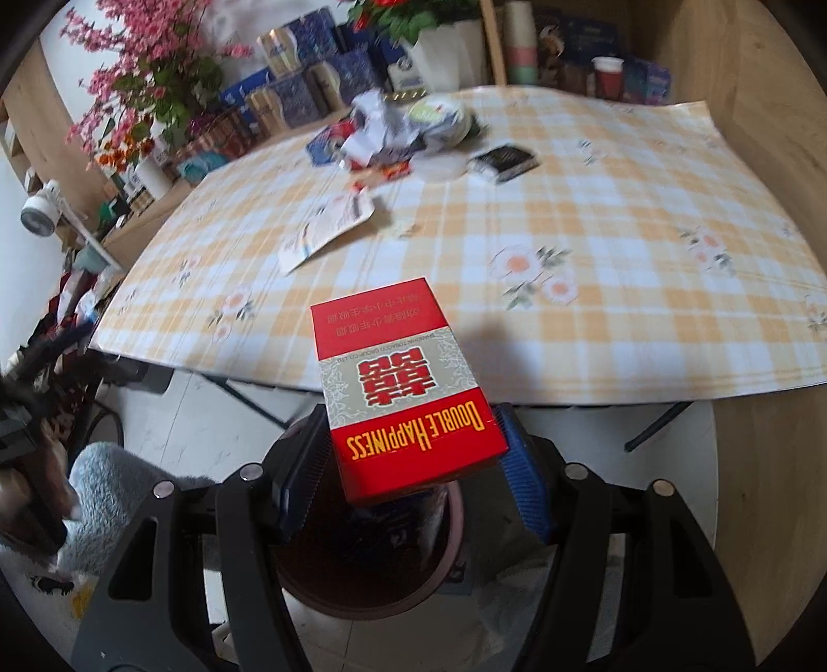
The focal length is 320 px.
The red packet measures 0.05 meters across.
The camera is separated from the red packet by 0.10 meters.
